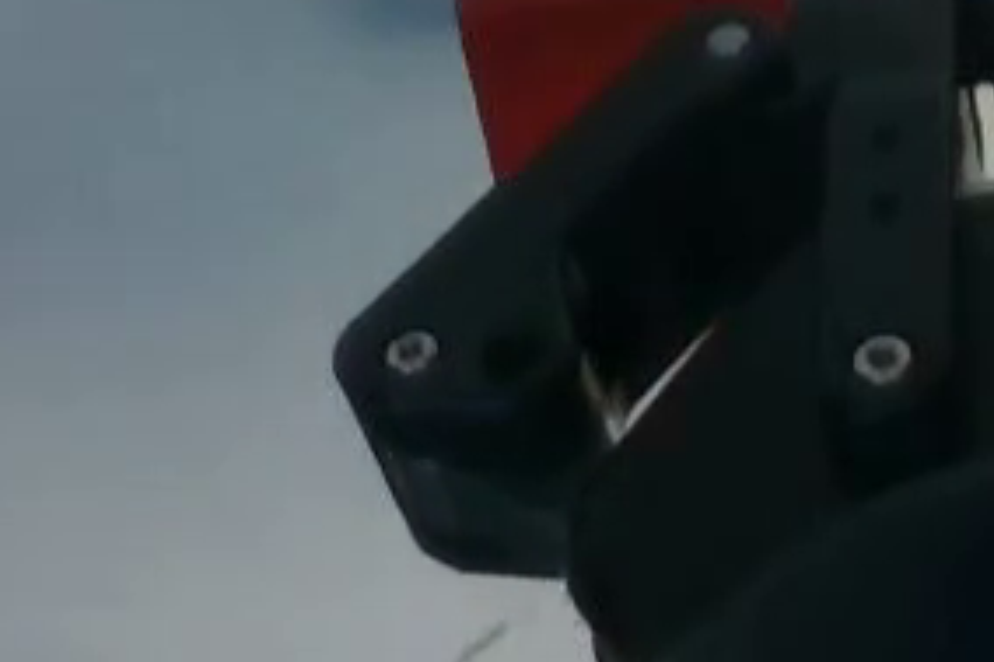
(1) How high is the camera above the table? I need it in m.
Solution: Approximately 0.235 m
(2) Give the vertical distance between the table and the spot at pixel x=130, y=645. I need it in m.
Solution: Approximately 0.000 m
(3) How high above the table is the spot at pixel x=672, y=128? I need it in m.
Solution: Approximately 0.110 m
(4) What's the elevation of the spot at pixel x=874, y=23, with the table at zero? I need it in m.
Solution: Approximately 0.102 m
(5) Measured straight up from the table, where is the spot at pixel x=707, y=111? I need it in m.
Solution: Approximately 0.108 m
